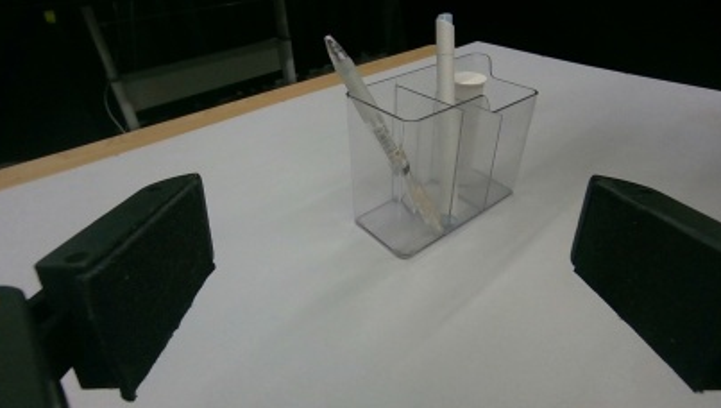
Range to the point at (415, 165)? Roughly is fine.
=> about 0.22 m
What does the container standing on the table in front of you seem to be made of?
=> Clear plastic
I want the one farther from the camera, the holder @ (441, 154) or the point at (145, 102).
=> the point at (145, 102)
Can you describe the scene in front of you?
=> A transparent divided organizer stands on a white surface, holding a leaning pen and a couple of white, cylindrical items. My two dark gripper fingers are open on either side of the view. The background beyond the table's wooden edge is mostly dark.
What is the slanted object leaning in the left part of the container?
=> A pen
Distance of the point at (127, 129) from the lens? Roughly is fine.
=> about 1.59 m
